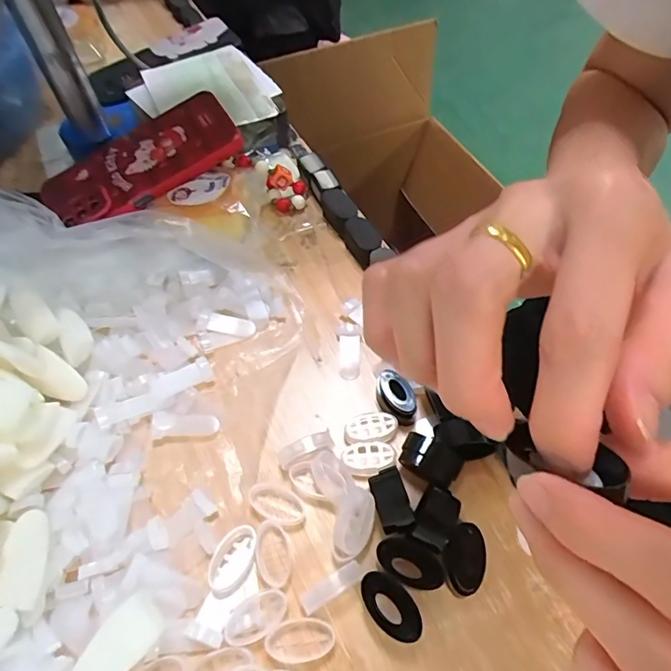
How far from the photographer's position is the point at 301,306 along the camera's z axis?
339mm

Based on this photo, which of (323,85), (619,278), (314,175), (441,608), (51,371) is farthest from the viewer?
(323,85)

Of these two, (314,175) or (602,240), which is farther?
(314,175)

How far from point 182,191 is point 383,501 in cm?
26.4

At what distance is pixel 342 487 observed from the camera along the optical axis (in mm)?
260

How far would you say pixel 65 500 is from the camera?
253 millimetres

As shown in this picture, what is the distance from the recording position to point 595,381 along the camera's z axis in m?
0.120

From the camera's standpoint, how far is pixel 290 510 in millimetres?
262

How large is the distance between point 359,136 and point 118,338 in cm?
75.3

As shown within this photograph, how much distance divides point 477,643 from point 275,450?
14.4 cm

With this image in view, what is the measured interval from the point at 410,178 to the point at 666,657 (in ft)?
3.433

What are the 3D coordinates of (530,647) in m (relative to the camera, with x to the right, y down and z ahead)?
(0.094, 0.150, 0.224)

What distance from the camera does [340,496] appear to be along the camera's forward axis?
0.851 ft

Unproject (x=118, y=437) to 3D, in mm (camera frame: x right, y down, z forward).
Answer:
(-129, 61, 278)

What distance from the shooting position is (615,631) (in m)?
0.106

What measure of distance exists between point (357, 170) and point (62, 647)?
91.9 cm

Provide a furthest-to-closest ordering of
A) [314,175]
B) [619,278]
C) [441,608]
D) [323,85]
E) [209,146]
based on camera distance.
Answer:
[323,85]
[314,175]
[209,146]
[441,608]
[619,278]

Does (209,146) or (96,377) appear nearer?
(96,377)

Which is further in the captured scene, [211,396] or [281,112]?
[281,112]

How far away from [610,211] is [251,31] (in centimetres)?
84.3

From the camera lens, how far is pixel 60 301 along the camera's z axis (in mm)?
315

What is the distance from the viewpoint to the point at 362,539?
24.2 centimetres

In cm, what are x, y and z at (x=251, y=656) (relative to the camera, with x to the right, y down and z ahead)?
(-4.0, 15.3, 22.2)
